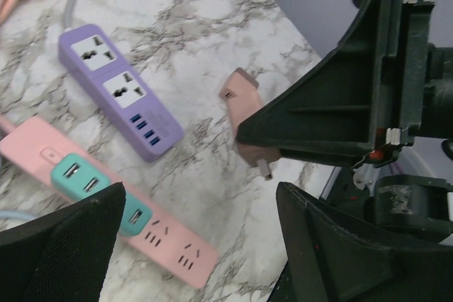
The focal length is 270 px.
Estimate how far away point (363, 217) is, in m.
0.36
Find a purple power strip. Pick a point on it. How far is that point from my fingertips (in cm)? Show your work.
Where the fingertips would meet: at (200, 188), depth ≈ 14.9 cm
Purple power strip: at (102, 72), depth ≈ 28.4 cm
Ahead = object depth - fingertip depth = 28.4 - 14.9 = 13.5 cm
Right of the fingertips ≈ -10.9 cm
Down from the fingertips ≈ -10.5 cm
Distance = sqrt(ahead^2 + right^2 + down^2) = sqrt(13.5^2 + (-10.9)^2 + (-10.5)^2) = 20.3 cm
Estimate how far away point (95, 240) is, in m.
0.11
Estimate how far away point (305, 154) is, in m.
0.21
